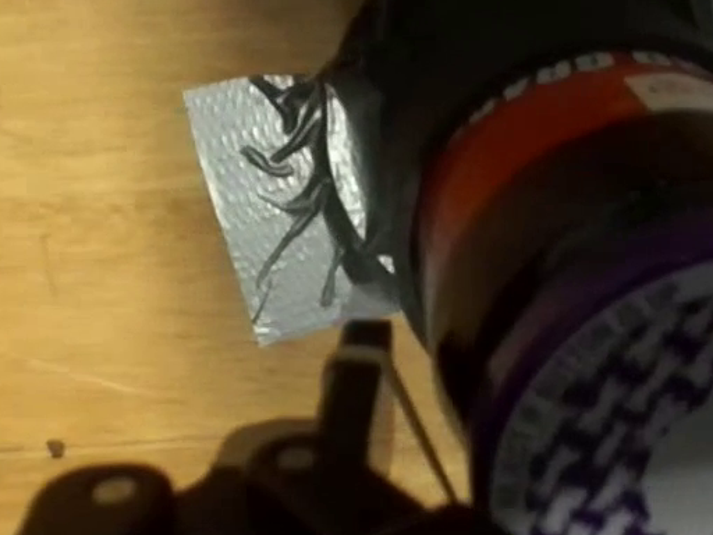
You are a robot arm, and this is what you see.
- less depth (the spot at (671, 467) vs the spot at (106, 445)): the spot at (671, 467)
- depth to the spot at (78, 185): 25 centimeters
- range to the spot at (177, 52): 24 centimeters
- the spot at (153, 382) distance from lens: 27 centimeters
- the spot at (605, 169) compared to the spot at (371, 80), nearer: the spot at (605, 169)
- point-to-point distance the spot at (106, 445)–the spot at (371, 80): 12 centimeters
